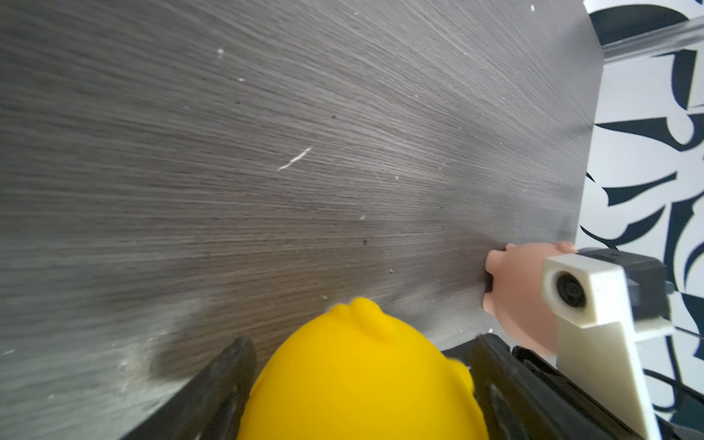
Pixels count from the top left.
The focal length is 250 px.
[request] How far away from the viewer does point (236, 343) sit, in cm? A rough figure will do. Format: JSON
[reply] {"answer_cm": 9}
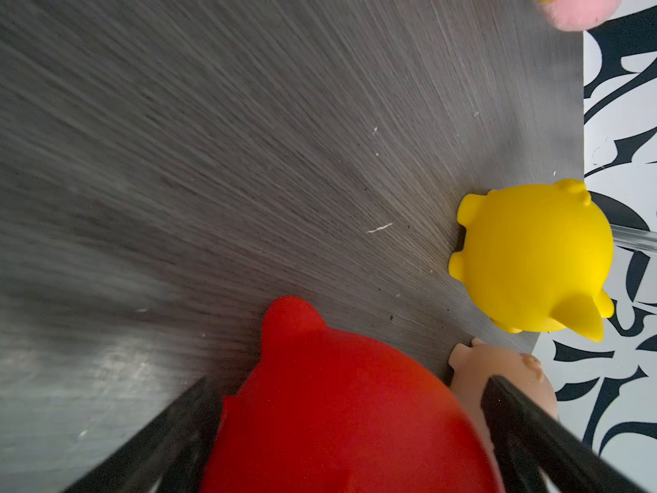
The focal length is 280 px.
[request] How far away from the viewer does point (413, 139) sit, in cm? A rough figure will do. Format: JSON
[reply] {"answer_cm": 17}
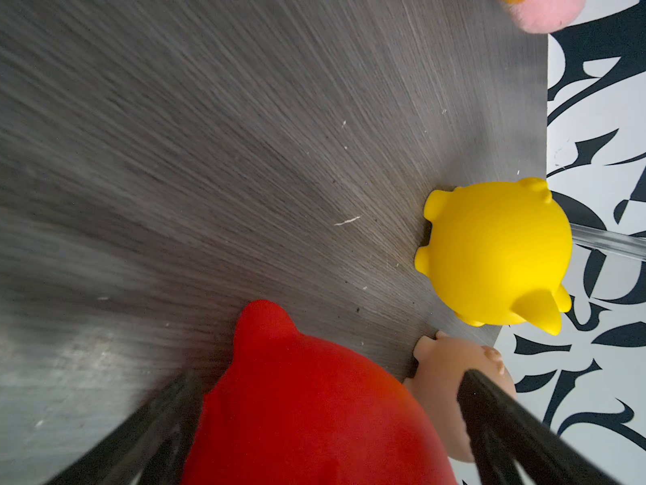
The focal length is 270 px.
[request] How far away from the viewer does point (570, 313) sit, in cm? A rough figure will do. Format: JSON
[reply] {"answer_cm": 65}
